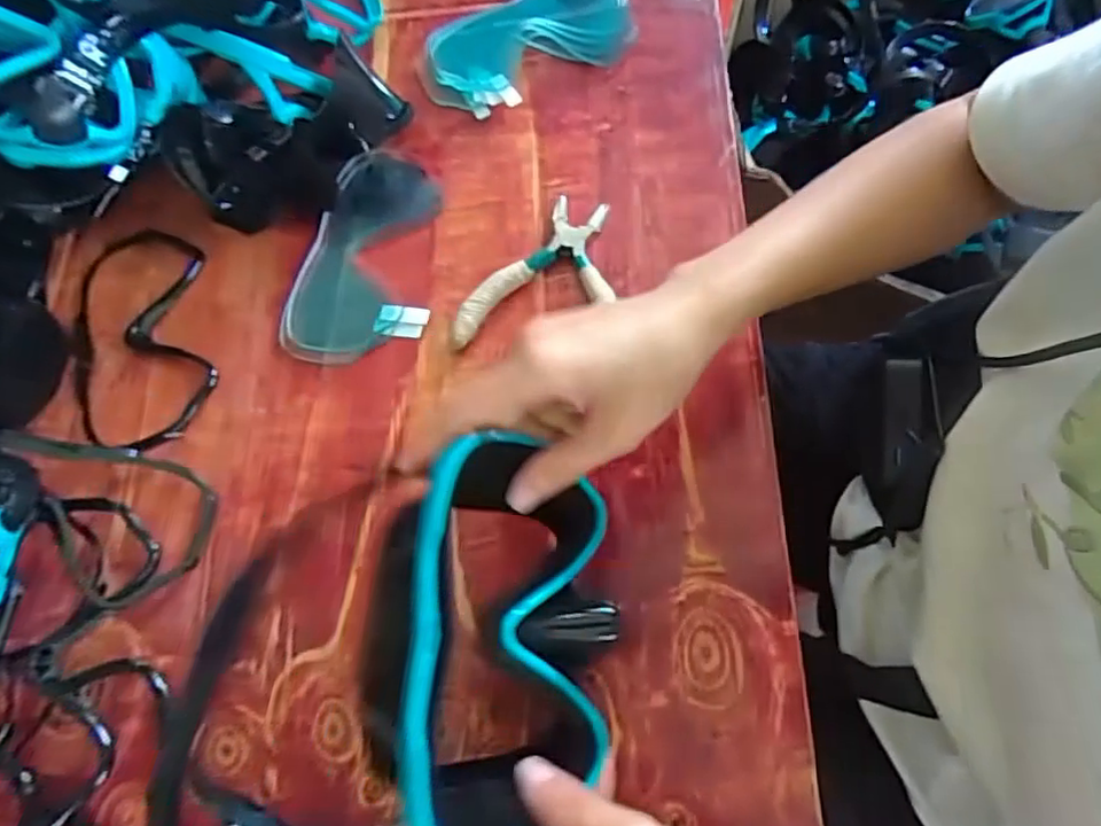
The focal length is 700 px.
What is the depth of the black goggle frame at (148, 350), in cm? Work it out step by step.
Edges: (129, 233), (152, 451)
True span ≈ 14.1 cm
Span in the image = √((152 - 129)² + (451 - 233)²) = 219 px
Depth = focal length · true span / span in the image = 700 · 14.1 / 219 = 45.1 cm
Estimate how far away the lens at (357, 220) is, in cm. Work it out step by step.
Edges: (409, 160), (333, 364)
True span ≈ 14.5 cm
Span in the image = √((409 - 333)² + (364 - 160)²) = 218 px
Depth = focal length · true span / span in the image = 700 · 14.5 / 218 = 46.6 cm
